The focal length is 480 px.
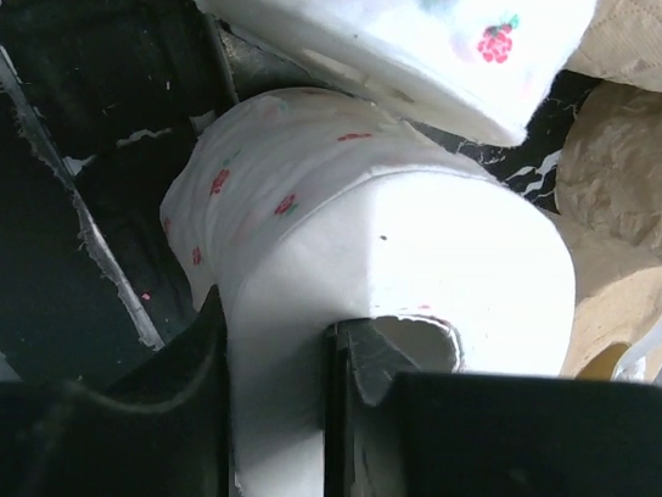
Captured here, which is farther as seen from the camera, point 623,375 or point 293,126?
point 623,375

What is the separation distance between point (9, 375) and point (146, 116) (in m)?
0.122

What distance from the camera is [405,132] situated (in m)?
0.131

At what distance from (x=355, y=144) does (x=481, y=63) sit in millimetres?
33

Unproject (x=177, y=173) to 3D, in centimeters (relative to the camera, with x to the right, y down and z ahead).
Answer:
(-6.3, -3.0, 19.3)

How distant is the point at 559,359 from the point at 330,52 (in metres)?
0.108

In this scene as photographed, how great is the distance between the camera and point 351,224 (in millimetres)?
102

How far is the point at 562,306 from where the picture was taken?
0.131 metres

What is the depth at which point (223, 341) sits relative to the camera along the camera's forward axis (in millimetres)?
101

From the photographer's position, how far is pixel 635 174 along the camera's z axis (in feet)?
0.833

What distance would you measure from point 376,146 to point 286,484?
8.9 cm

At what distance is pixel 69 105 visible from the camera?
0.164 m

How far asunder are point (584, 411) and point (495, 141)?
113 millimetres

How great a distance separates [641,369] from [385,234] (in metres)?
0.175

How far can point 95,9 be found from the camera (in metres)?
0.155

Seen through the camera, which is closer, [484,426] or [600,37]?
[484,426]

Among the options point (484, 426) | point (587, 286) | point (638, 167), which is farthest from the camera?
point (638, 167)

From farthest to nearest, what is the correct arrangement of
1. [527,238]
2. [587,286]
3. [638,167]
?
[638,167] → [587,286] → [527,238]

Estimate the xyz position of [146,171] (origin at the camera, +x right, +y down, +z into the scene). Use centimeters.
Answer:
(-7.3, -3.1, 18.6)

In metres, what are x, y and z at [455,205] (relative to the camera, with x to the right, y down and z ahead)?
(0.028, -0.010, 0.107)

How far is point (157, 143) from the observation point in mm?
184

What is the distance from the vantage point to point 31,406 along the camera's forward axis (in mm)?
37

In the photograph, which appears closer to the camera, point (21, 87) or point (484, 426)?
point (484, 426)
